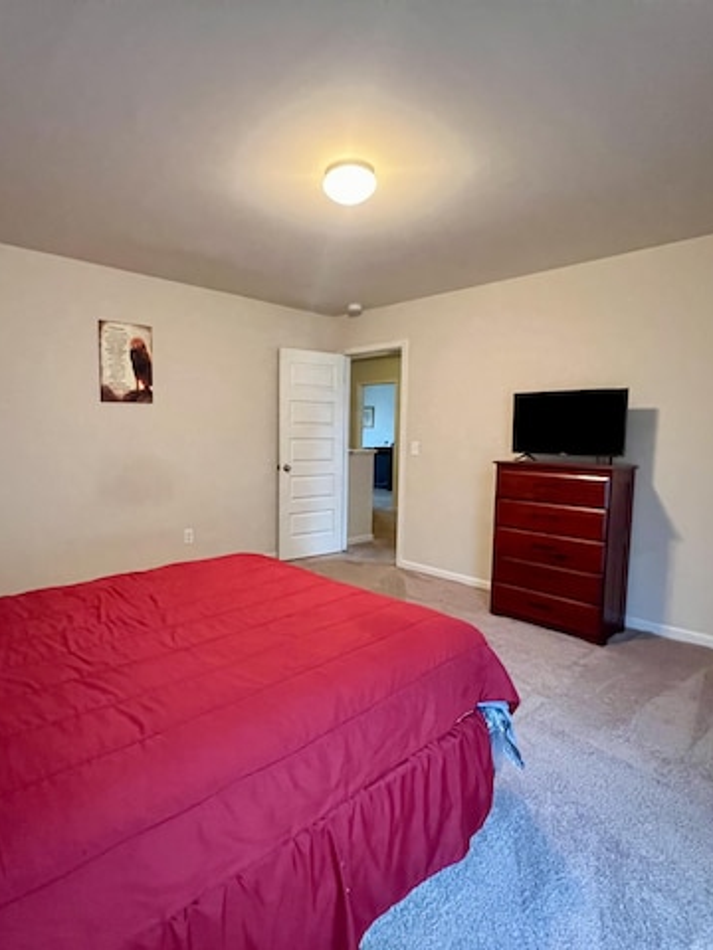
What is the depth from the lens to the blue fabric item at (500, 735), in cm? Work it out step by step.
Edges: (494, 701), (515, 767)
Real span across the view ≈ 23.2 cm
Span in pixels = √((515 − 494)² + (767 − 701)²) = 69 px
Focal length ≈ 510 px
Distance = focal length × real span ÷ span in pixels = 510 × 23.2 ÷ 69 = 171.5 cm
